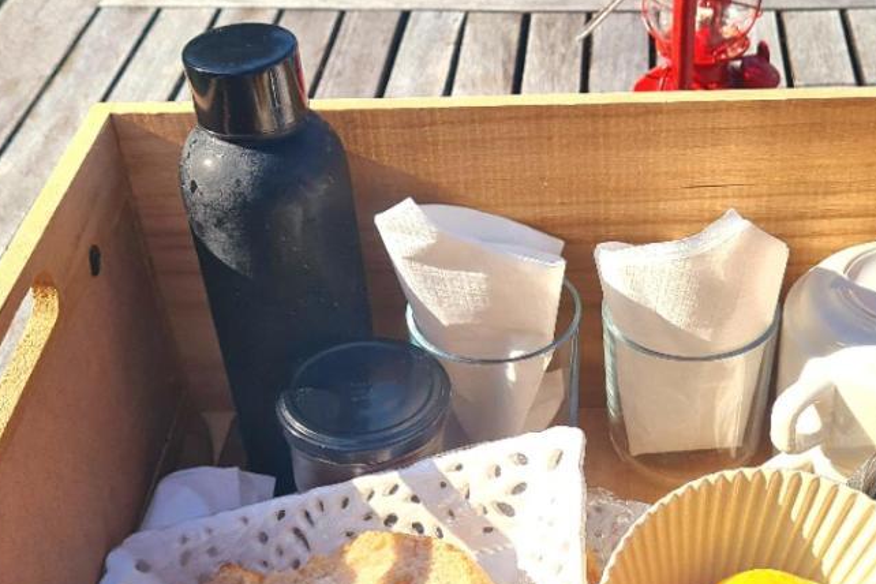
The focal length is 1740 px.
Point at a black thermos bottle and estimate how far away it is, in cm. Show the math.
Position in the image: (266, 223)
Edges: (249, 23), (291, 485)
Size in the image = √((291 - 249)² + (485 - 23)²) = 464 px
Physical size ≈ 20.6 cm
Distance from the camera = focal length × physical size / size in the image = 1740 × 20.6 / 464 = 77.2 cm
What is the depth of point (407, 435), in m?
0.777
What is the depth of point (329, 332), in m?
0.816
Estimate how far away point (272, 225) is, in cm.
76.7
